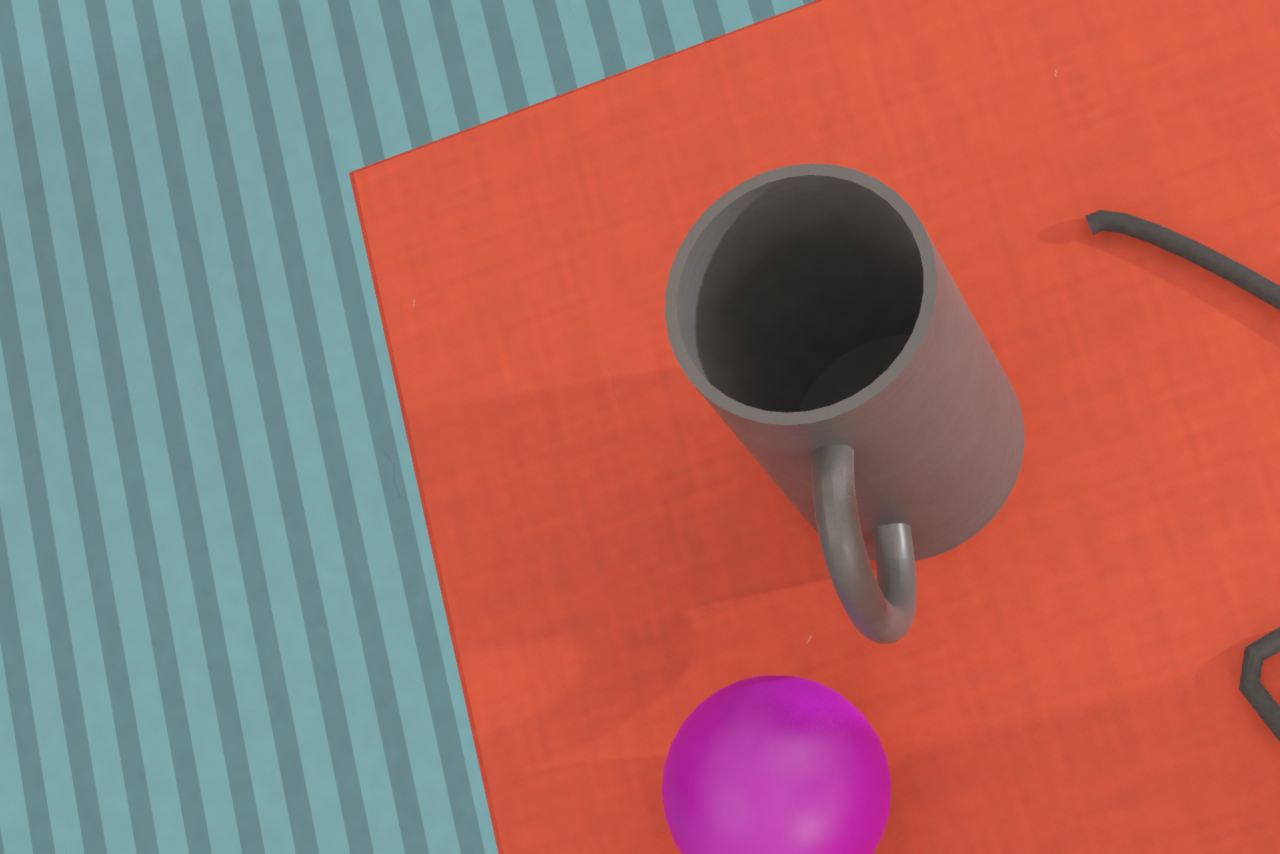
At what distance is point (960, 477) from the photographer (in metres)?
0.759

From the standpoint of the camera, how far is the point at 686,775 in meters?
0.740

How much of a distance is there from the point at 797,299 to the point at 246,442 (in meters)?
0.854

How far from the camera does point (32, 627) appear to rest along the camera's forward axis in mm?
1596

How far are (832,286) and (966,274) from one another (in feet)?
0.180

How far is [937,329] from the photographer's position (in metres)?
0.702

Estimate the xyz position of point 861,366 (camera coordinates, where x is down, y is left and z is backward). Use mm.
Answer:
(-16, -59, -814)

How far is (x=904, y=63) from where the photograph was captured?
844 mm

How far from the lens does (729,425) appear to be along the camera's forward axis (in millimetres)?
725

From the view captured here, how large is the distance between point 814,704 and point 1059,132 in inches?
7.17

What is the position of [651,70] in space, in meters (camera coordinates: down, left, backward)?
(-0.101, -0.003, -0.867)

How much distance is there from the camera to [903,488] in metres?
0.746

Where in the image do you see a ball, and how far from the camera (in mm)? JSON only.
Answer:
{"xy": [776, 773], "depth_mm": 729}

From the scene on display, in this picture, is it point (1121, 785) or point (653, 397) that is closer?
point (1121, 785)

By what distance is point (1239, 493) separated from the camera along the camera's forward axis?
776mm

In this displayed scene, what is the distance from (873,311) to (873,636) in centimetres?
10.5

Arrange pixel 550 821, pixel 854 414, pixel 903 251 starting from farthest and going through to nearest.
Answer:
pixel 550 821, pixel 903 251, pixel 854 414

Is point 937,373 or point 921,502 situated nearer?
point 937,373
